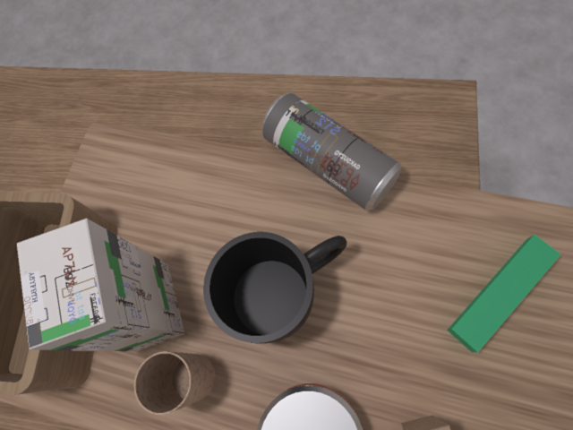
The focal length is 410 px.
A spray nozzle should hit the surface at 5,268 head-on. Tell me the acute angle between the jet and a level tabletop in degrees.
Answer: 0
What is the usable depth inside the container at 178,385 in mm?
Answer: 71
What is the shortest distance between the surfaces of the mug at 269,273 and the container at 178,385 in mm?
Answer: 34
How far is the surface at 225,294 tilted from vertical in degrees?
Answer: 3
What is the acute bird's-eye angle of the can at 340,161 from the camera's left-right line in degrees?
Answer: 40
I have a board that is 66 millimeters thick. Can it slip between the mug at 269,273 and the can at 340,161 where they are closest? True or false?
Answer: false
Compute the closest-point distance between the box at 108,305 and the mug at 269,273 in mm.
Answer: 43
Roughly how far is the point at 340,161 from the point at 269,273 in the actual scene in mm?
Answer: 123
